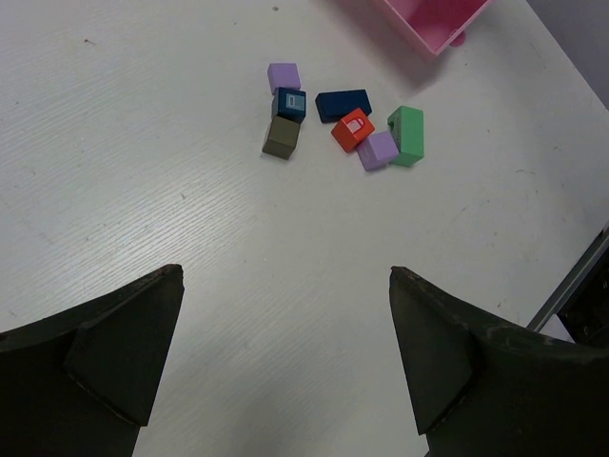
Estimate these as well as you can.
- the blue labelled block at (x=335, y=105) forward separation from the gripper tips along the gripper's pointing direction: 29 cm
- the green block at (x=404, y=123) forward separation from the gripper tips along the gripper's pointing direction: 28 cm
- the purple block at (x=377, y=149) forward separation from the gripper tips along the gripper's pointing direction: 24 cm
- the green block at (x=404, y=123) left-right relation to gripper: Right
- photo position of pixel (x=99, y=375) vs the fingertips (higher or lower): Lower
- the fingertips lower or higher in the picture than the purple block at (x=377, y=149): Lower
